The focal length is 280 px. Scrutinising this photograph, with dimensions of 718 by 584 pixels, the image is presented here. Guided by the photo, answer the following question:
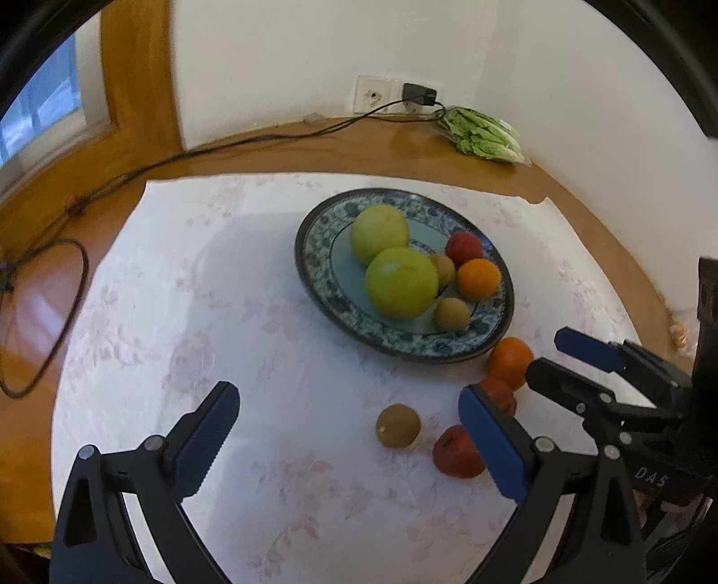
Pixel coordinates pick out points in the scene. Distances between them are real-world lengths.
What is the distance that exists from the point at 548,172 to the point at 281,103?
0.649 m

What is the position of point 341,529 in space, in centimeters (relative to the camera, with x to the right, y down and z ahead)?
(-0.3, 11.4, 10.7)

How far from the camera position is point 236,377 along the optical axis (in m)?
0.147

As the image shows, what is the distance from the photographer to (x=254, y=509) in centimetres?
10.7

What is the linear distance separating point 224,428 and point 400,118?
63.2 centimetres

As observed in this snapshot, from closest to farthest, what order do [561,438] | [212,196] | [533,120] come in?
[561,438]
[212,196]
[533,120]

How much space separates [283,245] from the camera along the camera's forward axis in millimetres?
213

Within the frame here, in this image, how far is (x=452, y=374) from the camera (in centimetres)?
16.7

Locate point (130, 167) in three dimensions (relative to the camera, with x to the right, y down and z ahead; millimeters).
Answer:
(-317, -204, 269)

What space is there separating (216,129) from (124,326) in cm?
35.3

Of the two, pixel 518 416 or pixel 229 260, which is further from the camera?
pixel 229 260

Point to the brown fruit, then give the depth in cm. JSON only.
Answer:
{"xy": [398, 426], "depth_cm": 12.7}

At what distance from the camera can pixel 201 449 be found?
73mm

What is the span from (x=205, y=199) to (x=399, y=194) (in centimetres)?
19.7

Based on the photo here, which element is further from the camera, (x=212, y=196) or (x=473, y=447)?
(x=212, y=196)

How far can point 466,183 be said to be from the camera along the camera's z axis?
0.345 metres

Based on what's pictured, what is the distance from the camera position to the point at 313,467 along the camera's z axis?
0.125 m

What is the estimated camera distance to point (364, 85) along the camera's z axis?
405 mm
